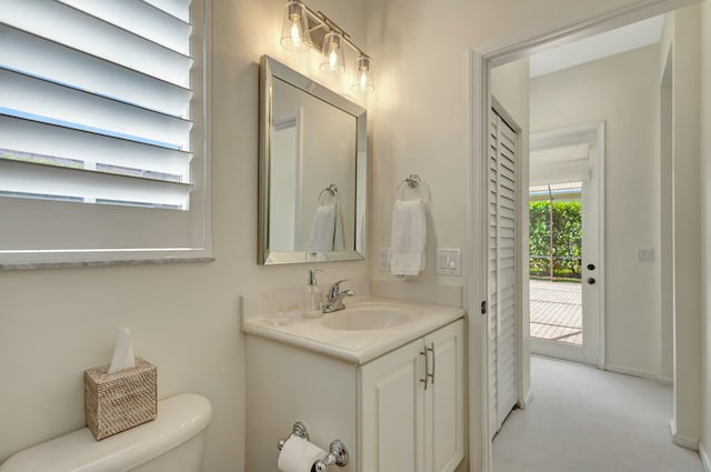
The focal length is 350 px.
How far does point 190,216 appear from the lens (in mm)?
1104

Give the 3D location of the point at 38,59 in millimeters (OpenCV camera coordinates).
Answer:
(-757, -422, 828)

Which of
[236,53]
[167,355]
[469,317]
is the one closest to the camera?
[167,355]

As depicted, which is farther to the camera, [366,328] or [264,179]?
[366,328]

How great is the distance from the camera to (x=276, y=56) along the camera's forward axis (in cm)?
141

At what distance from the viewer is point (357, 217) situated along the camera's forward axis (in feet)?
5.87

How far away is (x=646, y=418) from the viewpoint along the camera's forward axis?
2.27 meters

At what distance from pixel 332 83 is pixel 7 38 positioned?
1.17 metres

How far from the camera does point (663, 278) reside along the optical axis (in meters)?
2.65

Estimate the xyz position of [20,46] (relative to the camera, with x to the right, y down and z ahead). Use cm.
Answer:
(-77, -44, 80)

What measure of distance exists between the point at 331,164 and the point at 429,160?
18.6 inches

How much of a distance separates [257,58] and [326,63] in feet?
1.21

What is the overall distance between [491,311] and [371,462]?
1191 millimetres

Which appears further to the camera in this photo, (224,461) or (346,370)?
(224,461)

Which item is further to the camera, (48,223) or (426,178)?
(426,178)

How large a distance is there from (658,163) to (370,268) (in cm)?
274

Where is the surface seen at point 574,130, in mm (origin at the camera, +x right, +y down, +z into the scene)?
(2056, -989, 3250)

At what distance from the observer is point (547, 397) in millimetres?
2570

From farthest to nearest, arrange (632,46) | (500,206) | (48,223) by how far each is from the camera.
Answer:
1. (632,46)
2. (500,206)
3. (48,223)

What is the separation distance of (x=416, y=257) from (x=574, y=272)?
2580mm

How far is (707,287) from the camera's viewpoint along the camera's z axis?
1.72 m

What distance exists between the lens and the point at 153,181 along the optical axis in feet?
3.34

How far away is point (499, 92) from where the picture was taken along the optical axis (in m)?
2.03
